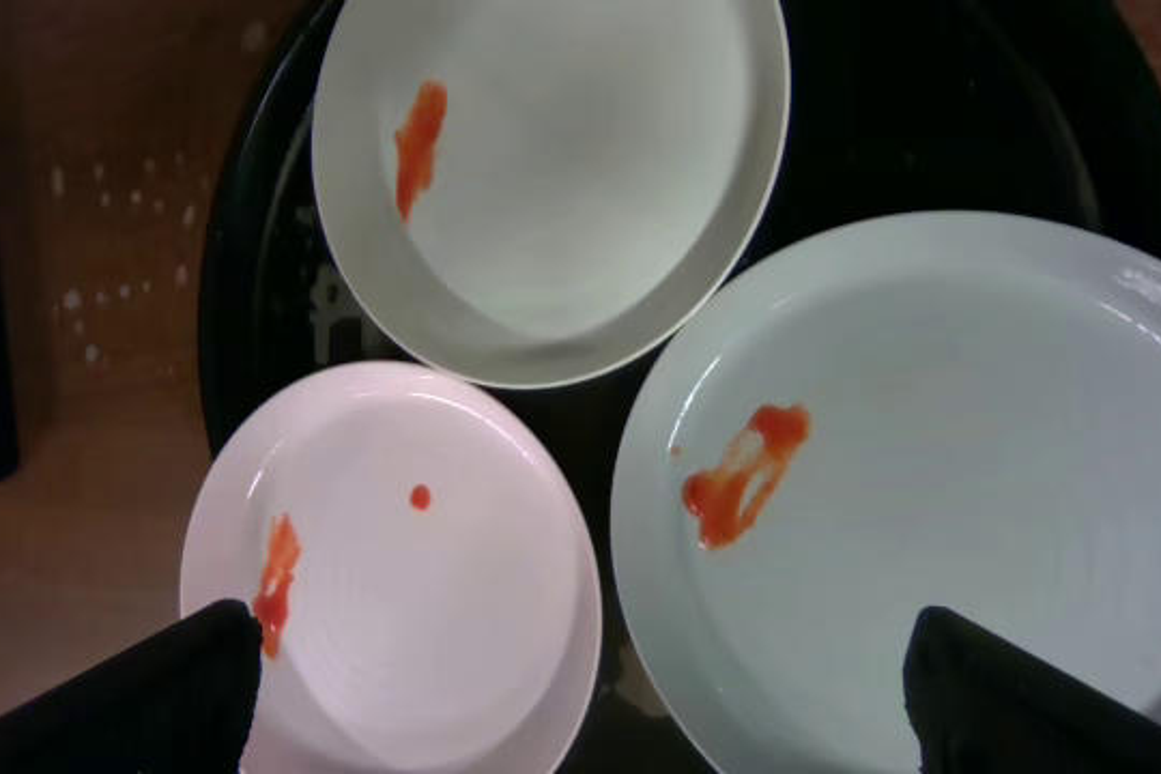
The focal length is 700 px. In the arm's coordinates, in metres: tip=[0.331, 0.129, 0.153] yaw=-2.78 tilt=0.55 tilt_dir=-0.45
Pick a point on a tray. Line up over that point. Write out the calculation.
Tray: at (979, 104)
Spot straight below the gripper: (755, 474)
Offset right in the picture ~ 0.064 m
Offset up in the picture ~ 0.116 m
Picture right, in the arm's axes = (cos(yaw), sin(yaw)) = (cos(-2.78), sin(-2.78)) = (-0.935, -0.354)
Picture up, in the arm's axes = (-sin(yaw), cos(yaw)) = (0.354, -0.935)
Move = offset right * picture right + offset up * picture up = 0.064 * (-0.935, -0.354) + 0.116 * (0.354, -0.935) = (-0.019, -0.131) m
Target = tip + move = (0.331, 0.129) + (-0.019, -0.131) = (0.312, -0.002) m
Distance to move = sqrt((-0.019)**2 + (-0.131)**2) = 0.132 m
Lined up before moving (within 0.02 m)? 0.132 >= 0.02, so no
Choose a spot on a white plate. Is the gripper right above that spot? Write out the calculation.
White plate: at (568, 244)
Spot straight below the gripper: (755, 474)
Offset right in the picture ~ -0.072 m
Offset up in the picture ~ 0.082 m
Picture right, in the arm's axes = (cos(yaw), sin(yaw)) = (cos(-2.78), sin(-2.78)) = (-0.935, -0.354)
Picture up, in the arm's axes = (-sin(yaw), cos(yaw)) = (0.354, -0.935)
Move = offset right * picture right + offset up * picture up = -0.072 * (-0.935, -0.354) + 0.082 * (0.354, -0.935) = (0.096, -0.051) m
Target = tip + move = (0.331, 0.129) + (0.096, -0.051) = (0.427, 0.078) m
Distance to move = sqrt(0.096**2 + (-0.051)**2) = 0.109 m
Lined up (within 0.02 m)? 0.109 >= 0.02, so no
